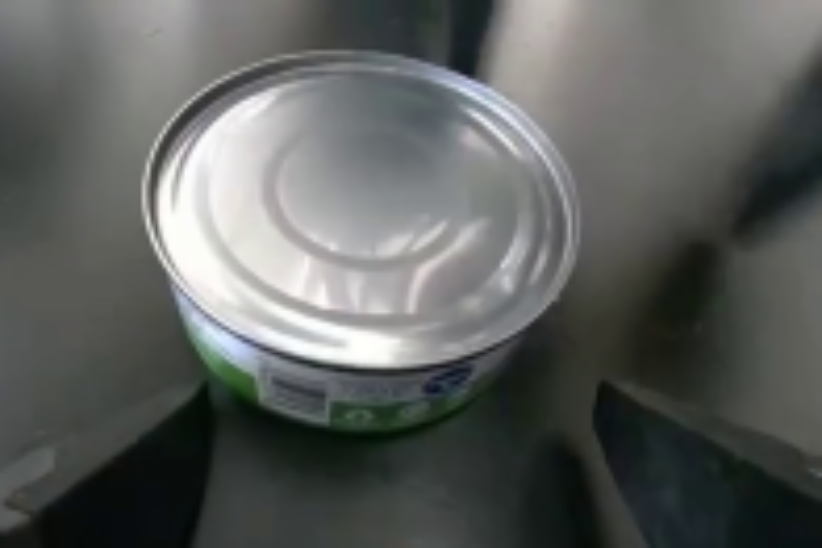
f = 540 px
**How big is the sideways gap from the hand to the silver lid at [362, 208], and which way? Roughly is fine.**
1 centimetre to the left.

